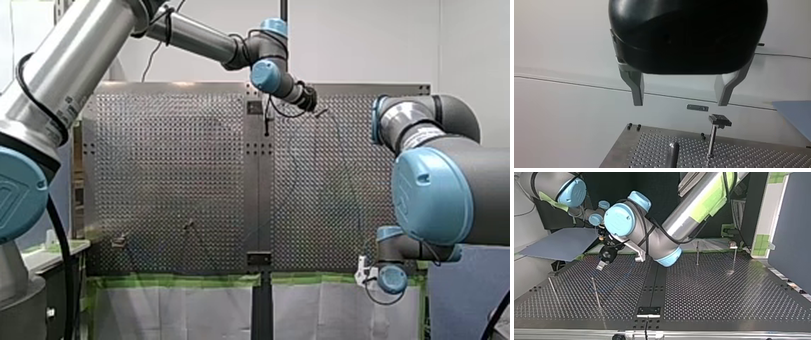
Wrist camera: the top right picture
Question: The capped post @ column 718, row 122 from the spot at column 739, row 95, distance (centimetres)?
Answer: Looks like 86.2 centimetres.

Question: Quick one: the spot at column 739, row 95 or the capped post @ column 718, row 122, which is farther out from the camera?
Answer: It's the spot at column 739, row 95.

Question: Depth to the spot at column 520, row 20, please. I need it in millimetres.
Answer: Roughly 1280 millimetres from the viewpoint.

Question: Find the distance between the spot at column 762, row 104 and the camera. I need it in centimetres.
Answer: I'd estimate 120.5 centimetres.

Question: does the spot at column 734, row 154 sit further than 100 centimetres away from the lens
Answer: no

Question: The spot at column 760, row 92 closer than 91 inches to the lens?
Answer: yes

